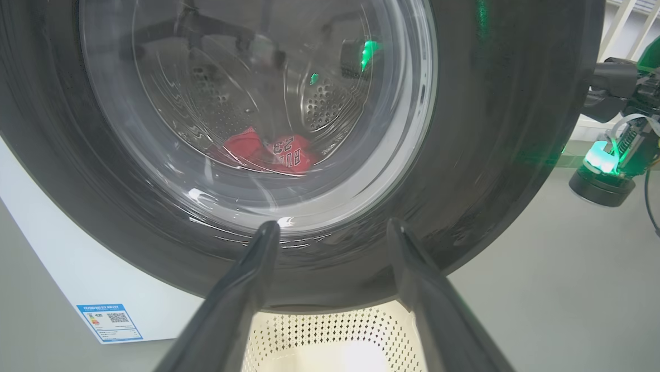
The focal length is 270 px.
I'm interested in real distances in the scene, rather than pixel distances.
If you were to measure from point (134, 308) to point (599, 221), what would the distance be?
1569mm

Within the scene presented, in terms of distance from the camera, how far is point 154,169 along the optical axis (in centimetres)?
32.5

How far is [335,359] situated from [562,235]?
0.959m

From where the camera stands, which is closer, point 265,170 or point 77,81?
point 77,81

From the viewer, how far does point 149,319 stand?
45.3 cm

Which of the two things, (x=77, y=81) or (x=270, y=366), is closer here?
(x=77, y=81)

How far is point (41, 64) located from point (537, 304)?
3.302ft

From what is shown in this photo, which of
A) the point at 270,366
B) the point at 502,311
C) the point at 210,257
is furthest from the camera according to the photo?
the point at 502,311

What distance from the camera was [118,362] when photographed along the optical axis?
46.6 centimetres

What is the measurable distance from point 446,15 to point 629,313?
958mm

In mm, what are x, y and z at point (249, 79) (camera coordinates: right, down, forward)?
(-105, -139, 362)

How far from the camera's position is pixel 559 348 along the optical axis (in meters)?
0.564

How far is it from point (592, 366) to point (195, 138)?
0.906 m

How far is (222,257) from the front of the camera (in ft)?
1.099

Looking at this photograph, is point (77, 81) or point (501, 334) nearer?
point (77, 81)

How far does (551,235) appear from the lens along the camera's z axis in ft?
3.075

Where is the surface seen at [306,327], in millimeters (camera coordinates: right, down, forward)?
(-44, 272, 503)

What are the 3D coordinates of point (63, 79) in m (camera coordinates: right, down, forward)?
(-0.250, -0.101, 0.251)

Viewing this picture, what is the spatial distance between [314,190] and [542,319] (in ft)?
2.245

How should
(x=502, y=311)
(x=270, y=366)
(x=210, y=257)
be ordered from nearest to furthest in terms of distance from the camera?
(x=210, y=257), (x=270, y=366), (x=502, y=311)

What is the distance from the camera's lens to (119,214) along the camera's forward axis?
0.994ft

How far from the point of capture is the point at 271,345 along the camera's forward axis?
0.490m

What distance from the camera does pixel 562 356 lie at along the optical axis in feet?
1.800
